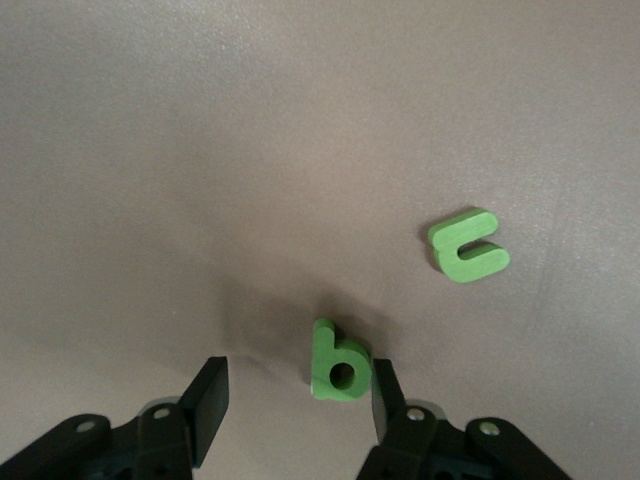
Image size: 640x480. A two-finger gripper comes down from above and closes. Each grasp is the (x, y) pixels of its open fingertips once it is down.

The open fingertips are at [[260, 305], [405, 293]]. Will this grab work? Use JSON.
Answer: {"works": false, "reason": "misses"}

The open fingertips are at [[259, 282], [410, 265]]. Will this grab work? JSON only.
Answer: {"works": false, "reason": "misses"}

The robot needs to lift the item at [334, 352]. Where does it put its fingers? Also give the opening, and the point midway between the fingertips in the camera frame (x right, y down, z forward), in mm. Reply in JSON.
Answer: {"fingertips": [[287, 356], [395, 357]], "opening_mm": 44, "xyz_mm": [7, 46, 158]}

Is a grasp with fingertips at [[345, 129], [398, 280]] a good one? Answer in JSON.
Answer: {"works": false, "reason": "misses"}

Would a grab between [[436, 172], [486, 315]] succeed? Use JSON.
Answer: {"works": true}

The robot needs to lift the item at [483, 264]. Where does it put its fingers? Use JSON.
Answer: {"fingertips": [[406, 268], [524, 222]]}

